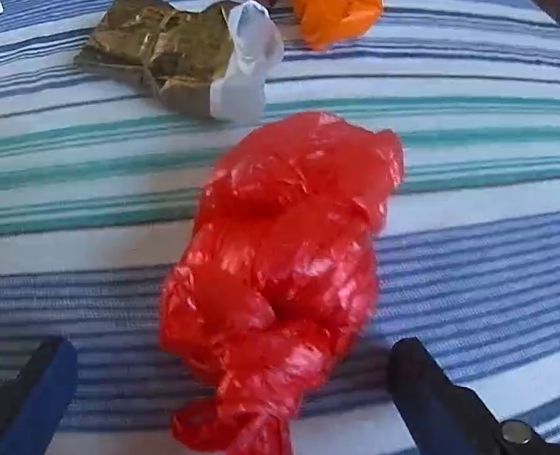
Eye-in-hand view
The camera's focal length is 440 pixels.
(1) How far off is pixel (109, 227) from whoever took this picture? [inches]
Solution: The camera is 5 inches from pixel (109, 227).
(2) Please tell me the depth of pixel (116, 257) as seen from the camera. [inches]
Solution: The depth is 5 inches.
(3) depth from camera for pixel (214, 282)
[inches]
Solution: Pixel (214, 282) sits about 4 inches away.
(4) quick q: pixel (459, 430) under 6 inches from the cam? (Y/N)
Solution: Y.
